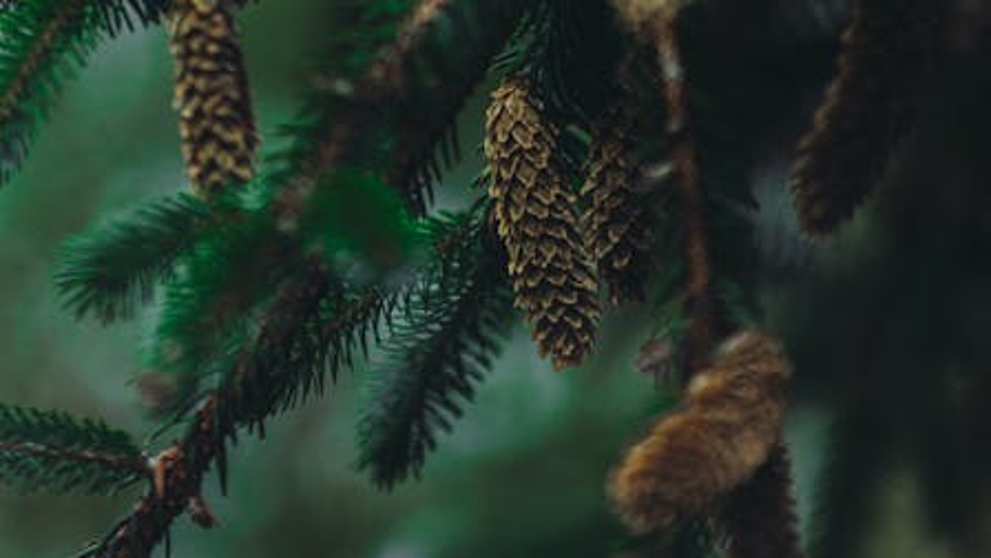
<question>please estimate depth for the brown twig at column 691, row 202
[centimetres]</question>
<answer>83.6 cm</answer>
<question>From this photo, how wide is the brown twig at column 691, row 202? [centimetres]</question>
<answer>0.6 cm</answer>
